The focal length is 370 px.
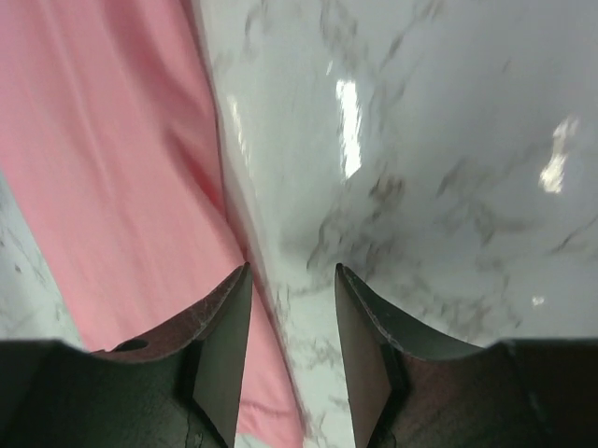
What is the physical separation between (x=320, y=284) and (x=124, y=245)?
131 mm

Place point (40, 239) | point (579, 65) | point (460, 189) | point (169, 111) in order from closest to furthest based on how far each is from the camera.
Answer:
point (579, 65) → point (460, 189) → point (169, 111) → point (40, 239)

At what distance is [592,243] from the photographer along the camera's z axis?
0.345ft

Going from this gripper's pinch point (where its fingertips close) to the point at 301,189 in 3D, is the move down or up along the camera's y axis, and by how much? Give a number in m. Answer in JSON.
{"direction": "up", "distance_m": 0.035}

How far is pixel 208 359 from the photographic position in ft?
0.258

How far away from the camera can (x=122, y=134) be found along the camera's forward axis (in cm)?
18.2

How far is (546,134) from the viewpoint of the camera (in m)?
0.100

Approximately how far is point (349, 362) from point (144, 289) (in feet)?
0.538

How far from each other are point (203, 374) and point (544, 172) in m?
0.105

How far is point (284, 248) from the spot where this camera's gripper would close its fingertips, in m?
0.017

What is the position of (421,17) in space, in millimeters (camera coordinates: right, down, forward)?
(36, -59, 103)

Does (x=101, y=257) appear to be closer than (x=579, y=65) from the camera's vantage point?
No

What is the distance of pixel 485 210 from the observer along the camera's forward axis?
0.380 ft

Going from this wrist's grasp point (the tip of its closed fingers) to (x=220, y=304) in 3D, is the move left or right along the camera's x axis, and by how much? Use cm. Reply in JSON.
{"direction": "left", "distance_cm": 1.9}

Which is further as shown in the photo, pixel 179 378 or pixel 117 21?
pixel 117 21

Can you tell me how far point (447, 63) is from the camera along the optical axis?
105 mm

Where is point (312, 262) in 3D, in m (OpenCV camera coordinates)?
(0.007, 0.016, 0.158)

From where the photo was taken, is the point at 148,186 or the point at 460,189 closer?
the point at 460,189

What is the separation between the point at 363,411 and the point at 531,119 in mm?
90

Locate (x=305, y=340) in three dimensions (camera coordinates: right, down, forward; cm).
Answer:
(0.4, 5.7, 17.9)

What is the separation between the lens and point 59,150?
21.5 centimetres

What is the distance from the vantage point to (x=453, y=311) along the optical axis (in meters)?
0.135

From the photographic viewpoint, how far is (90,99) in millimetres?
184

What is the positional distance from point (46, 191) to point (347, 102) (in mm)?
220

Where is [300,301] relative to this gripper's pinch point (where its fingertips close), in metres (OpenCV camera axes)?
(0.003, 0.015, 0.022)

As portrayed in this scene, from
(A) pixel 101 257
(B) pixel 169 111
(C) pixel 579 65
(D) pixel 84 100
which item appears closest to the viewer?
(C) pixel 579 65

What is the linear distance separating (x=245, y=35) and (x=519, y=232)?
115 mm
